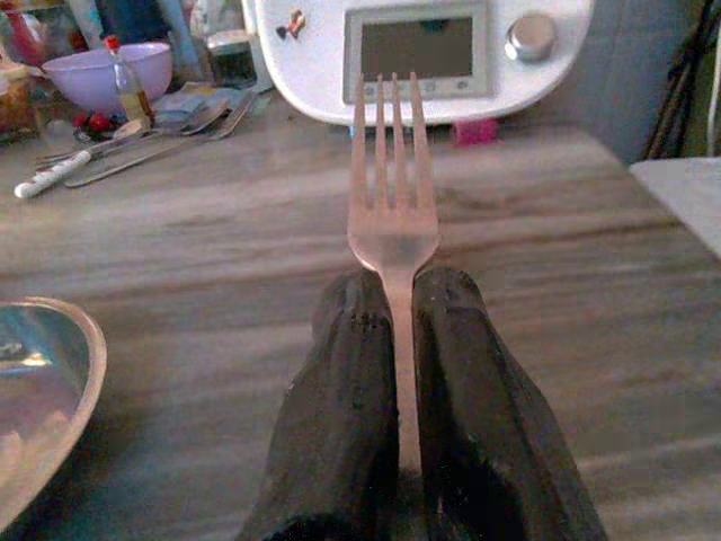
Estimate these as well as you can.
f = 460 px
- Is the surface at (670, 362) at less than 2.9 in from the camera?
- No.
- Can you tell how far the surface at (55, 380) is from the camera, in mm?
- Around 186 mm.
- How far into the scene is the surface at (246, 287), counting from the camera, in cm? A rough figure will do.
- It's roughly 25 cm from the lens.
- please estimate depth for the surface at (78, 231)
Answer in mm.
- The camera is 333 mm from the surface at (78, 231).
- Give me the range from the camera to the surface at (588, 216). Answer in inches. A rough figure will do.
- 10 in.
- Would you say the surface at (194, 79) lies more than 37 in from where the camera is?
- No.
